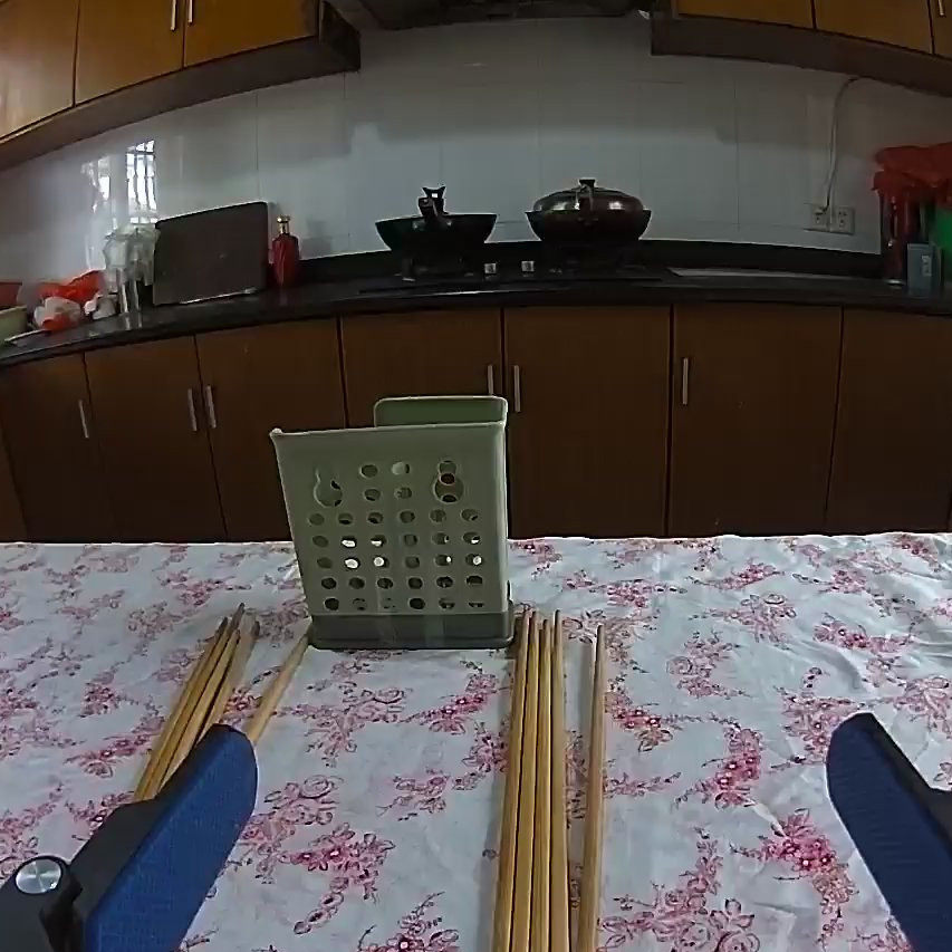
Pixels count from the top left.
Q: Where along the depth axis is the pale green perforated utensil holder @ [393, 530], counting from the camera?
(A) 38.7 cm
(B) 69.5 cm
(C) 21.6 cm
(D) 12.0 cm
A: (A) 38.7 cm
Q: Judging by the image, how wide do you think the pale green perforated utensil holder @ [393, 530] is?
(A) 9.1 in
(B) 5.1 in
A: (B) 5.1 in
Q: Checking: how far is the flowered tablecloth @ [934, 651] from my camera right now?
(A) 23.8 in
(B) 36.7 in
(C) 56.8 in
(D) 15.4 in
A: (D) 15.4 in
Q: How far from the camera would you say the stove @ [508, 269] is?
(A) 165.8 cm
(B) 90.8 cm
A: (A) 165.8 cm
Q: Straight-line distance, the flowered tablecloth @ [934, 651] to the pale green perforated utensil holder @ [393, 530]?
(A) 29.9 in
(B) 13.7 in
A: (B) 13.7 in
